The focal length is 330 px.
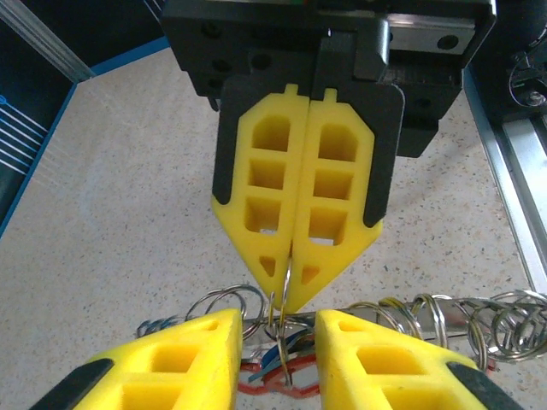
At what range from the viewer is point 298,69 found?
0.098m

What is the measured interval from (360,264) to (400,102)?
8.66 inches

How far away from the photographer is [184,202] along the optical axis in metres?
0.416

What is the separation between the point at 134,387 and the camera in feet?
0.193

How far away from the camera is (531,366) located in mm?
214

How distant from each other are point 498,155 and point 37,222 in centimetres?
62.9

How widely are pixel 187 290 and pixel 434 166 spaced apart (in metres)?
0.275

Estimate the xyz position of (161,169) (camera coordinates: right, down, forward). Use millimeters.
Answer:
(-156, -49, 466)

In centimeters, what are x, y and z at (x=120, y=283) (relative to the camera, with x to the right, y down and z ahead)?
(-18.1, 9.3, 39.2)

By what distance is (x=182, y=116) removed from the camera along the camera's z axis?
50.9cm

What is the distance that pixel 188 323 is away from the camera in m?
0.081

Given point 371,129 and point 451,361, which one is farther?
point 371,129

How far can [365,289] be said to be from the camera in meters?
0.279

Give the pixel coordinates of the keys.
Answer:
(261, 373)

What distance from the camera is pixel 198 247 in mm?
372

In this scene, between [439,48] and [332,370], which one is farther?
[439,48]

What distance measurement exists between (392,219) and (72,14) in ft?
2.445

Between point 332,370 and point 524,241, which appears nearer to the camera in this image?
point 332,370
